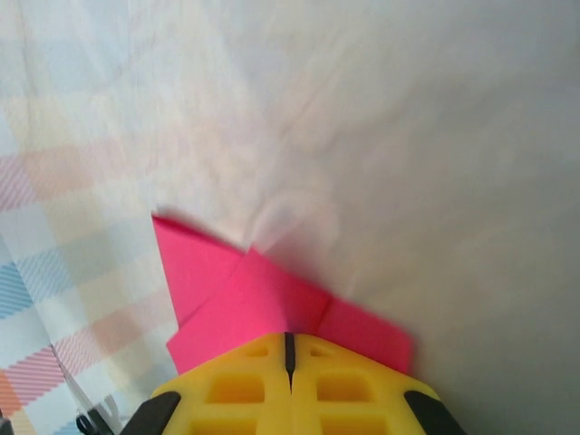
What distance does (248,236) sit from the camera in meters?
0.09

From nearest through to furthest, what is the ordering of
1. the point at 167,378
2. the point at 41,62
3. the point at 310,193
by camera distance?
the point at 310,193 → the point at 41,62 → the point at 167,378

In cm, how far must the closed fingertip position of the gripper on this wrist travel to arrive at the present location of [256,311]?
1.5

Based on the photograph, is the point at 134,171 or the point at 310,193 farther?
the point at 134,171

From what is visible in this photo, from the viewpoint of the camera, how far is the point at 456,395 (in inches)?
2.56

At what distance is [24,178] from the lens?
26.9cm

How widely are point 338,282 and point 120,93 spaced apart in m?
0.09

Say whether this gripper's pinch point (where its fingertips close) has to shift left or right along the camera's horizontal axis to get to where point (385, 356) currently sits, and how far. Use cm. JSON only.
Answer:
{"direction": "right", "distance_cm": 1.9}

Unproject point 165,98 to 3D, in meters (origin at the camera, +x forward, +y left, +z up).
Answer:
(0.096, 0.033, 0.033)

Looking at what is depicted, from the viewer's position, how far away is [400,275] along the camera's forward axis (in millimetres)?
64

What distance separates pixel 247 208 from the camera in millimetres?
88

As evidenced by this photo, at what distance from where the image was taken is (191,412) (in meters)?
0.06

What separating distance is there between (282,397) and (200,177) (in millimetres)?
61

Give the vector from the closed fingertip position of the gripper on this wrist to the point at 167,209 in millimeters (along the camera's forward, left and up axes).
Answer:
(26, 41, 38)

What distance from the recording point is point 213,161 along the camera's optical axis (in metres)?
0.09

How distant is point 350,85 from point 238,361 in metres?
0.06

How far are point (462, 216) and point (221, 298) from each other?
7.8cm

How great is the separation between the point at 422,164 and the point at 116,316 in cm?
22.3

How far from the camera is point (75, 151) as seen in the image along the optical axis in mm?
164

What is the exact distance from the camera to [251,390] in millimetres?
71

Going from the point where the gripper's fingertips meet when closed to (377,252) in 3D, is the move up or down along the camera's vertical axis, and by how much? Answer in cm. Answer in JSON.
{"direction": "up", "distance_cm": 2.9}

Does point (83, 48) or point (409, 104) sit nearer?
point (409, 104)

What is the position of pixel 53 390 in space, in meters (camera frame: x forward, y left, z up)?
(0.657, 0.434, -0.319)

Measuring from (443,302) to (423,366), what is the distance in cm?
1.6

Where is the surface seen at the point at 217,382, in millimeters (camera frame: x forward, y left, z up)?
(69, 13, -32)

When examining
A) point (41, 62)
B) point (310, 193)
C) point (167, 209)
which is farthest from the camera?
point (41, 62)

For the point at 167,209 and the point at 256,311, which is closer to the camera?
the point at 256,311
